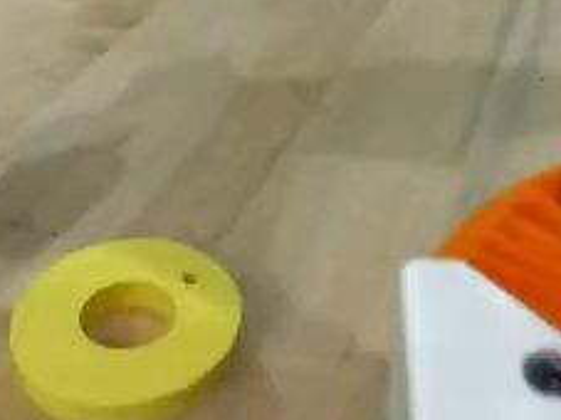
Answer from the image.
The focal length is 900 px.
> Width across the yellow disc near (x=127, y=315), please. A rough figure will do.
roughly 9 cm
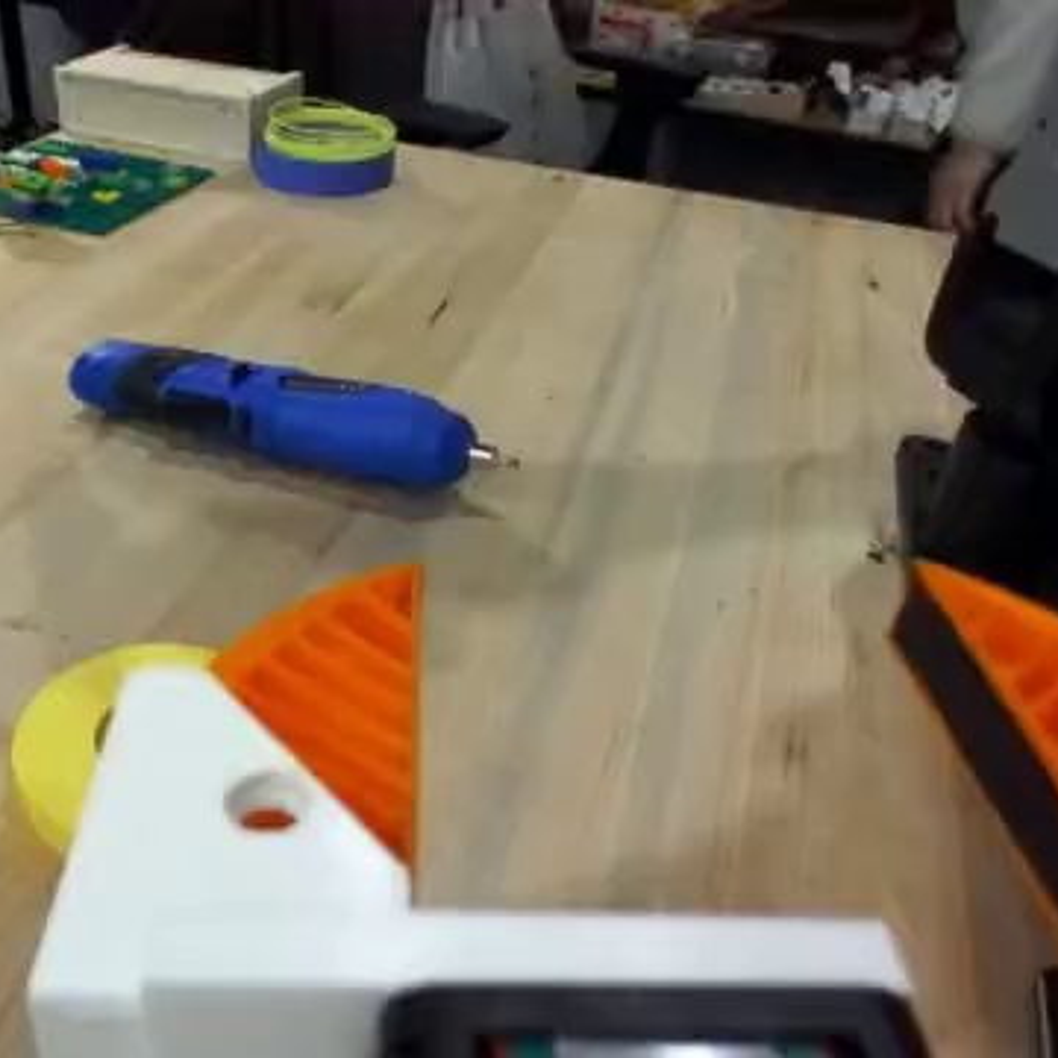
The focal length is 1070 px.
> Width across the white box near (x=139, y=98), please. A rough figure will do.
roughly 8 cm
